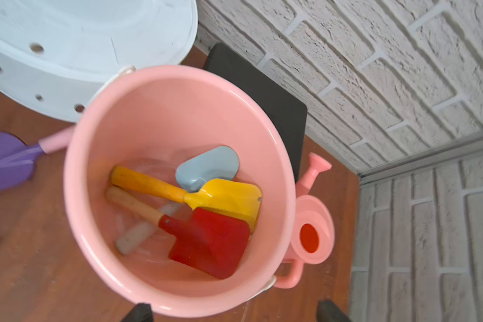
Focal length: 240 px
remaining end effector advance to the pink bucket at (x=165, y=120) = 22.2 cm
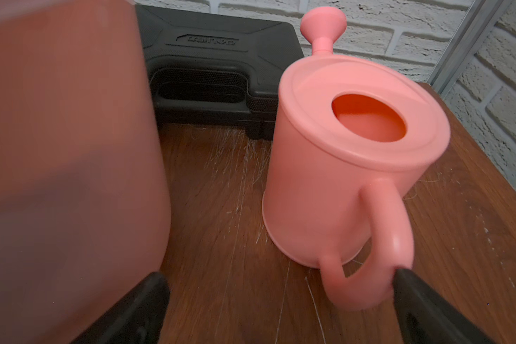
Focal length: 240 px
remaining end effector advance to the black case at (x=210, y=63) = 19.1 cm
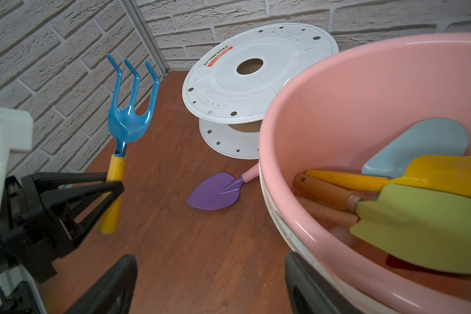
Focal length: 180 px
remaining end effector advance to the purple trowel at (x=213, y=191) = 22.9 cm
